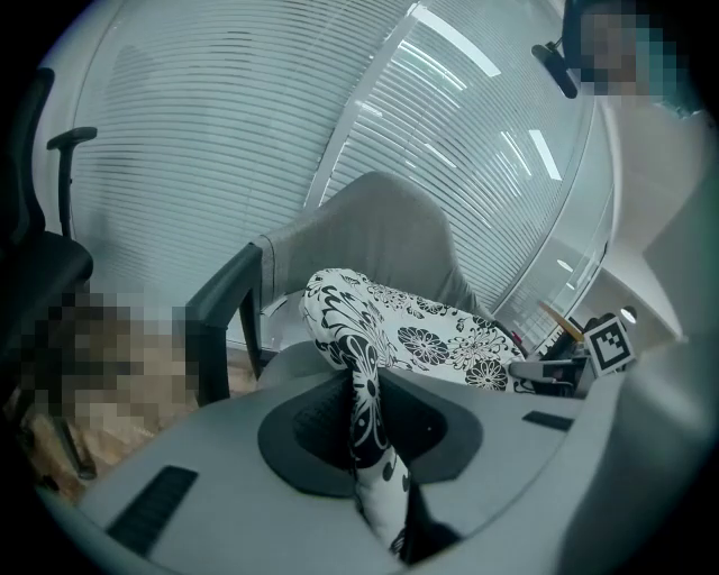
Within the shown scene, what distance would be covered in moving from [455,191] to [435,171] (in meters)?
0.10

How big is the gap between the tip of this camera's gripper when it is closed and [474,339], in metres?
0.24

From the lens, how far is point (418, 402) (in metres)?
0.06

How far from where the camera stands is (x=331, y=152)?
35.9cm

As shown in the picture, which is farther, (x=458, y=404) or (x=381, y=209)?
(x=381, y=209)

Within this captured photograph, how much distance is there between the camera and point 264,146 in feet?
1.02

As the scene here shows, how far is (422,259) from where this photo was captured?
38.3cm

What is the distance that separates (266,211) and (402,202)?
346 millimetres

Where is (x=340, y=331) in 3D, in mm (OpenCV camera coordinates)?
(-12, 29, 103)

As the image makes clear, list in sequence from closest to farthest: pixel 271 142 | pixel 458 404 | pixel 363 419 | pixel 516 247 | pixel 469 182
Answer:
pixel 458 404 → pixel 363 419 → pixel 271 142 → pixel 469 182 → pixel 516 247

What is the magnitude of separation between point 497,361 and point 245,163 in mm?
683

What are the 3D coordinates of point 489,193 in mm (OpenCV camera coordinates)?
(460, -329, 478)

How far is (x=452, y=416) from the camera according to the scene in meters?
0.05

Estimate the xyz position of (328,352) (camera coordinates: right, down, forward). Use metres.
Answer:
(-0.021, 0.043, 0.103)

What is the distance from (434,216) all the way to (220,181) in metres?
0.54

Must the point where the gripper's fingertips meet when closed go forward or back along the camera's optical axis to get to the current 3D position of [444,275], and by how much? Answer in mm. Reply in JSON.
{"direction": "forward", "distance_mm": 293}

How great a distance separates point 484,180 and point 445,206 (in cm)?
18.1

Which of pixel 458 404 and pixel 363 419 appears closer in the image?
pixel 458 404

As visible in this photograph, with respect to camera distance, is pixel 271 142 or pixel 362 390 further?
pixel 271 142

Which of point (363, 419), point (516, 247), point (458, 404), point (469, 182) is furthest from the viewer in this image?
point (516, 247)

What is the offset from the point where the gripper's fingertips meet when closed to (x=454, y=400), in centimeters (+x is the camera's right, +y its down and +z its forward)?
(3.2, -0.4, -5.1)

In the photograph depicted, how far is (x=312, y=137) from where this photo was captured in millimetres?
328

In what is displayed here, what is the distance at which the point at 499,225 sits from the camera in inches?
22.02

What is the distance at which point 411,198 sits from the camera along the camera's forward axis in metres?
0.32

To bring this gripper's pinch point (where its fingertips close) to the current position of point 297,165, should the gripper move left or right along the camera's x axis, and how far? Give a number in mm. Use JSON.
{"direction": "left", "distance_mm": 168}

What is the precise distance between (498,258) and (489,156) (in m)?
0.46

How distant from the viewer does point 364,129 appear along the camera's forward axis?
337 mm
